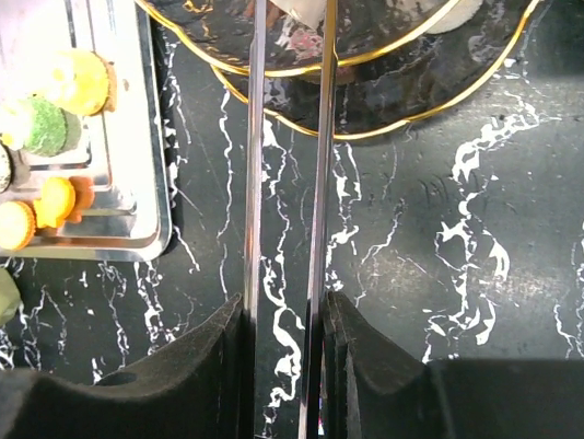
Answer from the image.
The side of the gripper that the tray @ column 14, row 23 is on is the left.
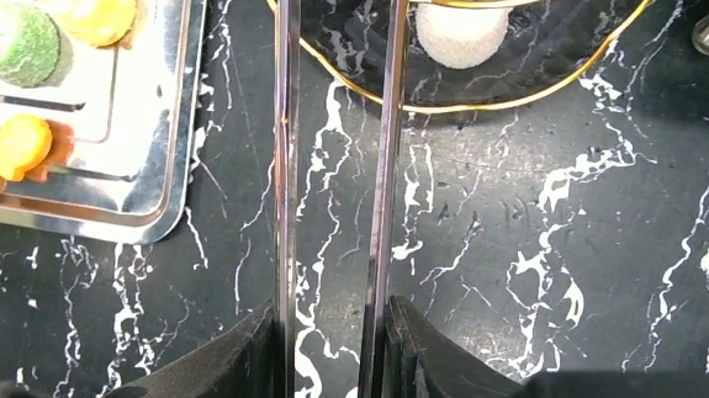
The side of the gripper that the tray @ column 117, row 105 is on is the left.
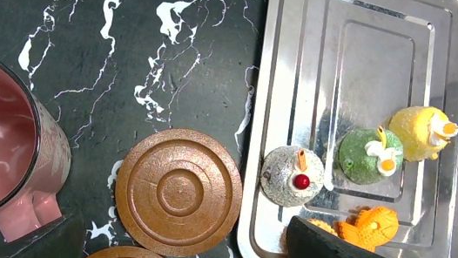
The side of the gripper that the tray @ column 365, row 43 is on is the right.
